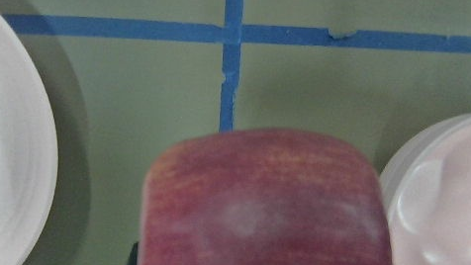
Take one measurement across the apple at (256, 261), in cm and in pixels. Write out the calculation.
Real size ≈ 6.9 cm
Edges: (139, 261), (391, 261)
Size in pixels = 391 − 139 = 252 px
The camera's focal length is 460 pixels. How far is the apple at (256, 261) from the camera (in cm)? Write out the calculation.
Depth = focal length × real size ÷ size in pixels = 460 × 6.9 ÷ 252 = 12.6 cm
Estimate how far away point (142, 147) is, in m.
0.255
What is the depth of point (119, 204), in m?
0.260
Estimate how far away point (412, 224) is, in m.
0.282
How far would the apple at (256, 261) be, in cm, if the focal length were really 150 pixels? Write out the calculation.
Depth = focal length × real size ÷ size in pixels = 150 × 6.9 ÷ 252 = 4.1 cm
